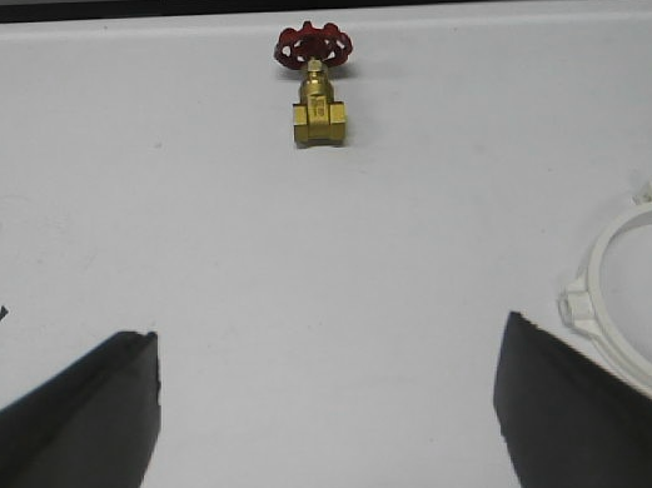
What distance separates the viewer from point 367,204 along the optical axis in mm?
386

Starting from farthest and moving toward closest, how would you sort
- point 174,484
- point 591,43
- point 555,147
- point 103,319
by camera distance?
point 591,43
point 555,147
point 103,319
point 174,484

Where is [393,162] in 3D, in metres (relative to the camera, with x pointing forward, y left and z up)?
(0.401, -0.044, 0.054)

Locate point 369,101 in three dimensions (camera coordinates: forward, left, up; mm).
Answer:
(424, -30, 99)

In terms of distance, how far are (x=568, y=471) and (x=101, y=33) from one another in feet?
1.494

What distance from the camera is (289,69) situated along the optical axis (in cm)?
43.4

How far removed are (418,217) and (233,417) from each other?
161mm

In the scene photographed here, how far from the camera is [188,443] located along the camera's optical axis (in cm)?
31.9

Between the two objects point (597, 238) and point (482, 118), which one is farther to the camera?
point (482, 118)

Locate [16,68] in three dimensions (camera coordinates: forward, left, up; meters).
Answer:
(0.437, 0.220, 0.125)

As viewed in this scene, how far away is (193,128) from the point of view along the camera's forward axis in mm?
413

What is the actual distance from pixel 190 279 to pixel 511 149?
222mm

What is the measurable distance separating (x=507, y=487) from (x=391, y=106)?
0.247 m

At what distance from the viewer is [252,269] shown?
1.197 feet

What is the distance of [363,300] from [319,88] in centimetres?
14.3

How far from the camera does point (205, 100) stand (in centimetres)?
42.5

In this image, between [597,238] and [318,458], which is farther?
[597,238]

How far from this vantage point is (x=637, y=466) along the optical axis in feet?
0.249

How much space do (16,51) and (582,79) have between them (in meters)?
0.405

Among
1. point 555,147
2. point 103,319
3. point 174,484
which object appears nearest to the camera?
point 174,484

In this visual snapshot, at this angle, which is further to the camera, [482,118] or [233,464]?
[482,118]

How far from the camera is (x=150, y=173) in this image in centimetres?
39.6

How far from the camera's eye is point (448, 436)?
1.050 ft
